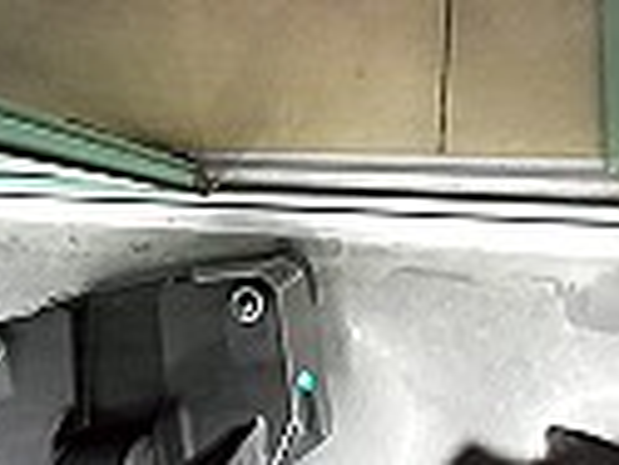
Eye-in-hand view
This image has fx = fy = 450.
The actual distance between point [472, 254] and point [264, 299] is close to 47.0 centimeters.
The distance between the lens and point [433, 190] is 90.0 centimeters.
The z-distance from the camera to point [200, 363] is 75.3 centimeters.
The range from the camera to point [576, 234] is 84.6 centimeters.
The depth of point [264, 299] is 72.5 centimeters.
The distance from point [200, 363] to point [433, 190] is 54.6 centimeters.
